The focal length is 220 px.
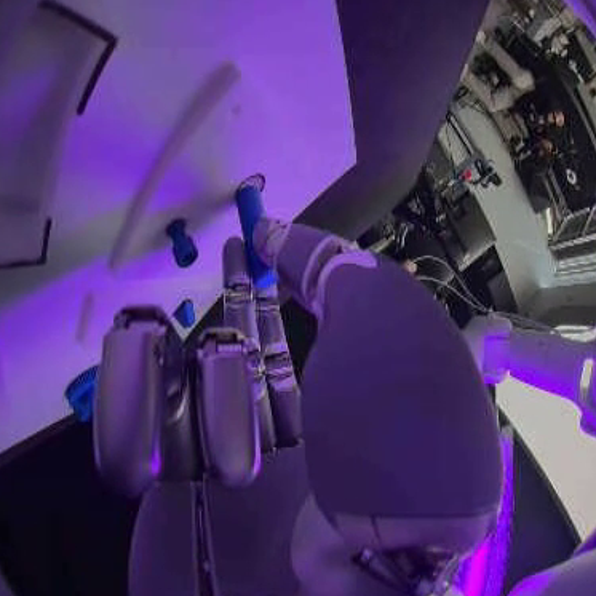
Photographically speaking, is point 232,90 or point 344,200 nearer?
point 232,90

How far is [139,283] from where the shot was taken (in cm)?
12.6

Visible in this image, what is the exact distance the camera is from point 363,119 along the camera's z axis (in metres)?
0.15

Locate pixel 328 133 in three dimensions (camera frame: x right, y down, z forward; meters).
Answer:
(0.021, -0.099, 0.144)

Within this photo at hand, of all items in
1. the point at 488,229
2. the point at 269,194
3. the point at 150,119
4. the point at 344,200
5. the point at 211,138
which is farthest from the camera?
the point at 488,229

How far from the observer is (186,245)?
10.8 cm

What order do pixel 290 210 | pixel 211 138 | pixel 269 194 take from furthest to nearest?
1. pixel 290 210
2. pixel 269 194
3. pixel 211 138

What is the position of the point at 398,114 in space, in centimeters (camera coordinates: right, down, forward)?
(9.7, -15.0, 17.3)

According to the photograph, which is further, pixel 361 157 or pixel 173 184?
pixel 361 157

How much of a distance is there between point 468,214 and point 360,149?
1.38m

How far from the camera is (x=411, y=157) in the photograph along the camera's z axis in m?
0.30

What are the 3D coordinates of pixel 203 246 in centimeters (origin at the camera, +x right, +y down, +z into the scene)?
(-7.0, -3.1, 15.1)

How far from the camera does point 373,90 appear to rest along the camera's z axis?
0.419 feet

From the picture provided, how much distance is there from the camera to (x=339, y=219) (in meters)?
0.34

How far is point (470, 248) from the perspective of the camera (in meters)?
1.11

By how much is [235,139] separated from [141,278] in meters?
0.09

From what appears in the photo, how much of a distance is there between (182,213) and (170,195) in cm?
1.6

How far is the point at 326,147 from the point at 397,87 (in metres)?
0.07

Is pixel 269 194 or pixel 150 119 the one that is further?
pixel 269 194

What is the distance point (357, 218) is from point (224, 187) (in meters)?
0.34

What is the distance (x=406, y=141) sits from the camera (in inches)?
9.40

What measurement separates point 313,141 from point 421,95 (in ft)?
0.44

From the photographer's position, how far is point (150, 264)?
0.12 meters
